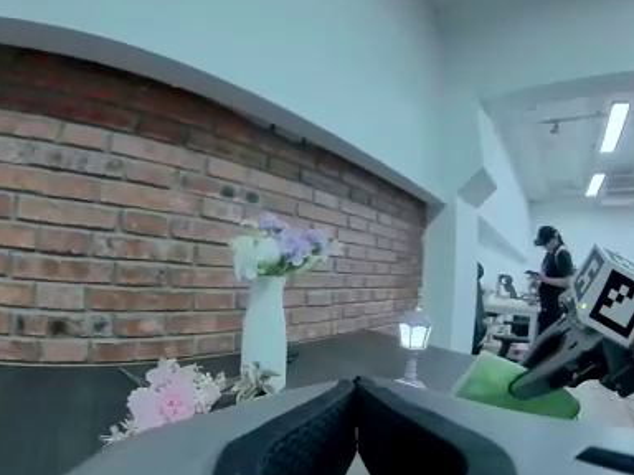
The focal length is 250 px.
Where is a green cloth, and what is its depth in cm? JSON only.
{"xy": [491, 375], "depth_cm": 26.7}
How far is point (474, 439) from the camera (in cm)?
5.3
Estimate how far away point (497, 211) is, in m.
2.252
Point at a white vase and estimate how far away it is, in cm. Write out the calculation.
Position in the image: (263, 322)
Edges: (243, 333), (284, 333)
Span in the image = 284 - 243 = 41 px
Real span ≈ 8.1 cm
Distance = focal length * real span / span in the image = 250 * 8.1 / 41 = 49.4 cm
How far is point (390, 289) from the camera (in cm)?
118.3
